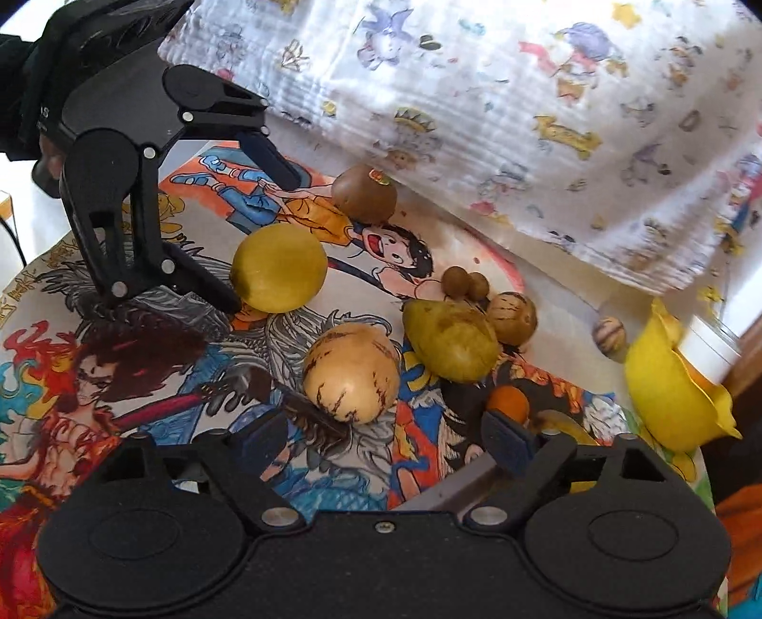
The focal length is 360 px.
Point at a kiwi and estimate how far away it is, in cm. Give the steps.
Position in the image: (363, 192)
Edges: (347, 216), (384, 173)
Size in pixels = sqrt((384 - 347)^2 + (216 - 173)^2) = 57 px
True size: about 5.5 cm
Depth = focal length * true size / size in pixels = 360 * 5.5 / 57 = 34.7 cm
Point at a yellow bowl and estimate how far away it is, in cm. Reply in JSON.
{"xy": [684, 417], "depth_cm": 28.4}
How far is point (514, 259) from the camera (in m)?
0.408
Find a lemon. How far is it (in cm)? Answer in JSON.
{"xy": [279, 269], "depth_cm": 19.1}
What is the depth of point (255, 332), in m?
0.204
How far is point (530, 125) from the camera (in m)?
0.254
